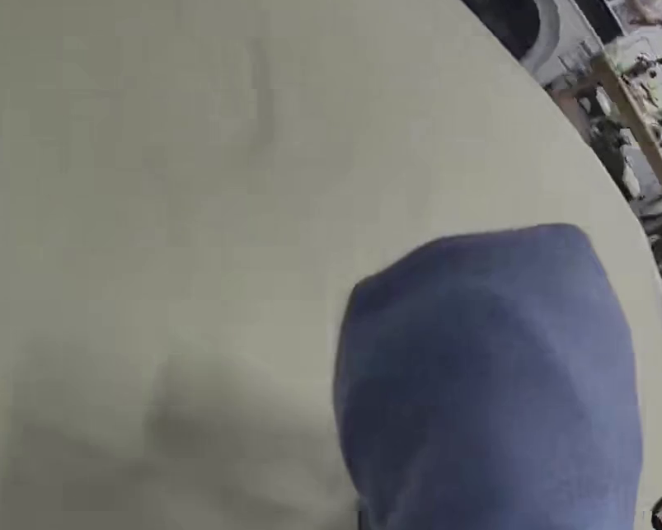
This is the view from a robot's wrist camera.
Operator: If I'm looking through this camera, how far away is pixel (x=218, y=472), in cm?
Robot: 18.6cm
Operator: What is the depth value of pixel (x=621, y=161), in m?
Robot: 3.798m
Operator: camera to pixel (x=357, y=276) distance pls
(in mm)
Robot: 297mm
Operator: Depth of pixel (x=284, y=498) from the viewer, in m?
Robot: 0.197m
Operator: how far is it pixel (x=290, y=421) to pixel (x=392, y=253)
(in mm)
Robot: 152mm
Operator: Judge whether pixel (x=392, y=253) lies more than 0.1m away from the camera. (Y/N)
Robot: Y
